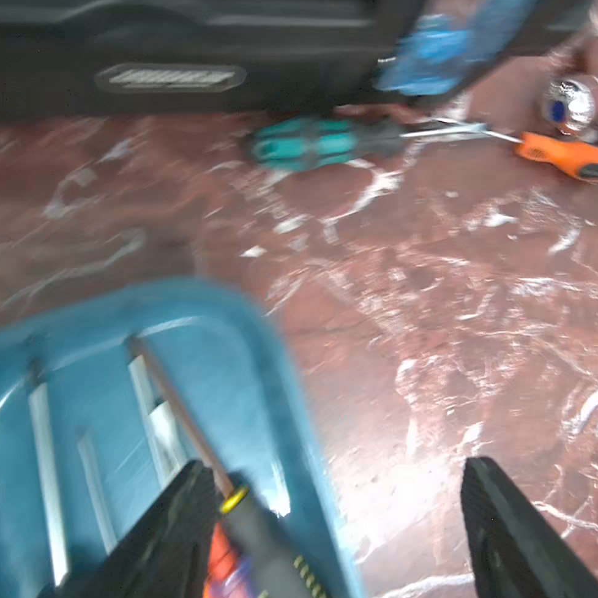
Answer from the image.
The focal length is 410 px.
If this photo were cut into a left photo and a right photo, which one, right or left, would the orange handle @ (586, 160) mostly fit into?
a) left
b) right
b)
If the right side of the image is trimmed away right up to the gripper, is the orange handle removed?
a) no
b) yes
b)
